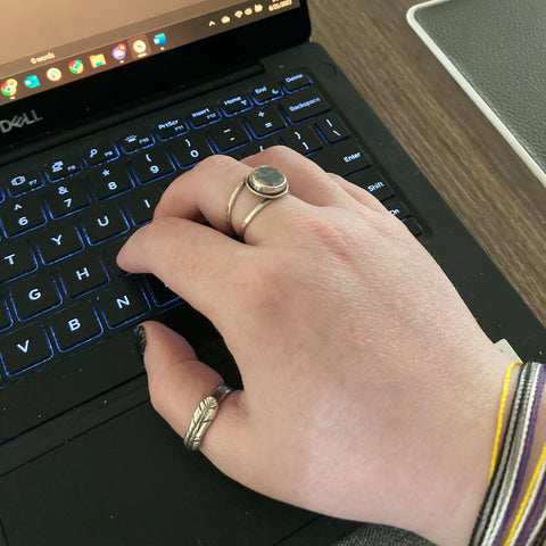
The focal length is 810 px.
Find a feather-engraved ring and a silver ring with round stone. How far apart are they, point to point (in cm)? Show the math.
Feather-engraved ring: at (205, 416), depth ≈ 25.3 cm
Silver ring with round stone: at (261, 188), depth ≈ 26.7 cm
Offset in the image plane ≈ 7.5 cm
Depth offset = 26.7 − 25.3 = 1.4 cm
Distance = √(offset in the image plane² + depth offset²) = √(7.5² + 1.4²) = 7.6 cm
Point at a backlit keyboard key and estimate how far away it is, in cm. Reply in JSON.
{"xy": [342, 158], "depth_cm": 32.5}
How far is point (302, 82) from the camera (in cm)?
34.2
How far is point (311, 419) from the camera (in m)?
0.239
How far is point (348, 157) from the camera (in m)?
0.325
